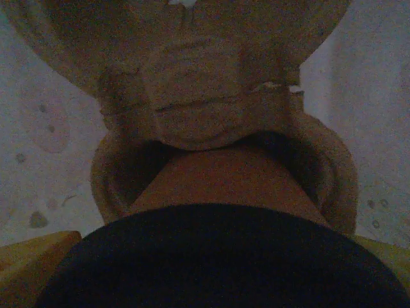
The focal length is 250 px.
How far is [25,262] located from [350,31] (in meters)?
0.148

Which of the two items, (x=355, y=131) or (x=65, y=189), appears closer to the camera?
(x=355, y=131)

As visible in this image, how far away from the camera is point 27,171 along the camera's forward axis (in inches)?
6.12

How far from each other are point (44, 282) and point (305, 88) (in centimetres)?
13.0

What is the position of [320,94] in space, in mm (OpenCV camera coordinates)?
(58, -30, 125)

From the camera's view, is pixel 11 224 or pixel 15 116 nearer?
pixel 15 116

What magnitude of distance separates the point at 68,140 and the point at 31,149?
0.025m

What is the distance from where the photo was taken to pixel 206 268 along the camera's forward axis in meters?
0.049

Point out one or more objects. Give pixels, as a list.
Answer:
- takeout coffee [221, 221]
- pulp cup carrier [211, 96]

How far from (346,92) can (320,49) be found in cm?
2.6

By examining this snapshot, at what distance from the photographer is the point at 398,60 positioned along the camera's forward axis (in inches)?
4.54

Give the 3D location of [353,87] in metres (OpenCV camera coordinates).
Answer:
(0.074, -0.033, 0.122)

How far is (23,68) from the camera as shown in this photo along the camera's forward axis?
0.412 feet

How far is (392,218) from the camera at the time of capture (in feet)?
0.520

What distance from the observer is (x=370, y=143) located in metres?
0.136

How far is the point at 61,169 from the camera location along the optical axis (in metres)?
0.154

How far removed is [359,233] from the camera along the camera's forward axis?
0.547 ft

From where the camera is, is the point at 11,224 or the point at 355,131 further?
the point at 11,224
